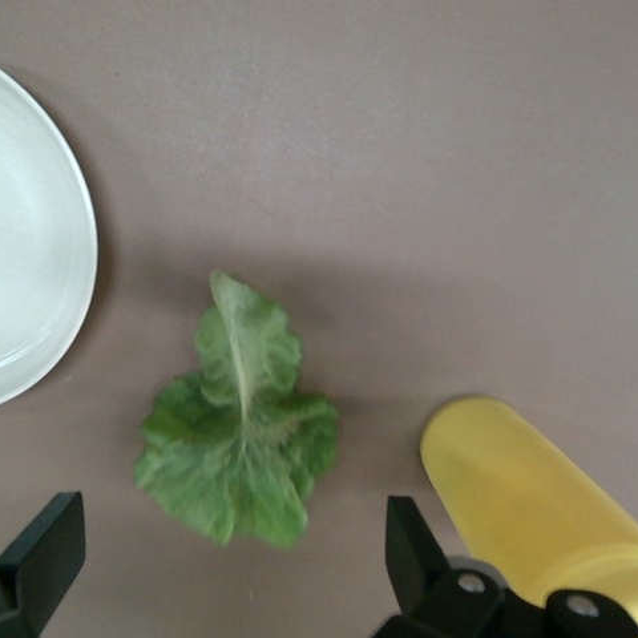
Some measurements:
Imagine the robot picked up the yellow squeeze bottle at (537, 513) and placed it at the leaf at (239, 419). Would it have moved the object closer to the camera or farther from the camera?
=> farther
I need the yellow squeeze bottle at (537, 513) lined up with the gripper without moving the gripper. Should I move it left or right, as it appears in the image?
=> left
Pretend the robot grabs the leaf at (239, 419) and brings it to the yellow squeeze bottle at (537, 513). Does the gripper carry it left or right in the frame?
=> right
